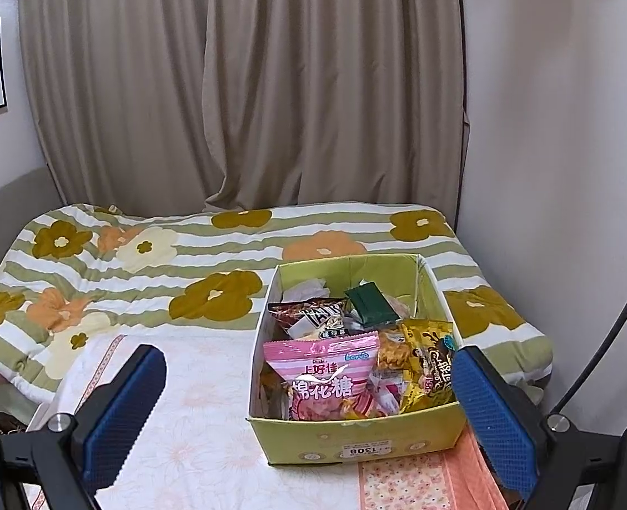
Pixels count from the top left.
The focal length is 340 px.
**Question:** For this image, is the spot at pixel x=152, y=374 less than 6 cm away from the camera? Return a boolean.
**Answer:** false

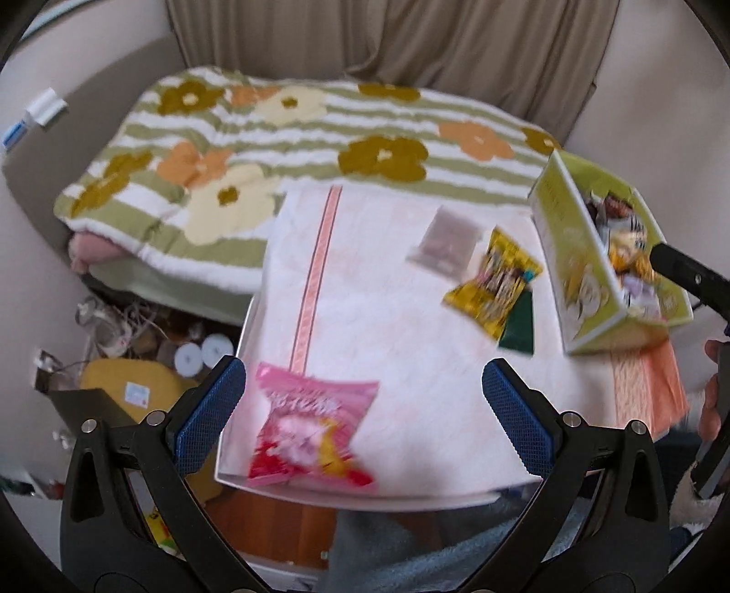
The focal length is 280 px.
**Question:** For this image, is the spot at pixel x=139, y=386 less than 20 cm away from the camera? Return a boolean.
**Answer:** false

